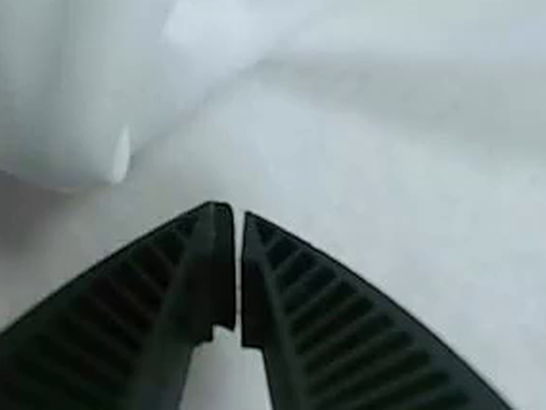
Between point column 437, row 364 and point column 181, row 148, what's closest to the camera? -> point column 437, row 364
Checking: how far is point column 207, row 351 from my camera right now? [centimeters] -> 13.6
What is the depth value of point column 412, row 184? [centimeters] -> 13.6
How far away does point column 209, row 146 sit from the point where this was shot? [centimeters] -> 13.6
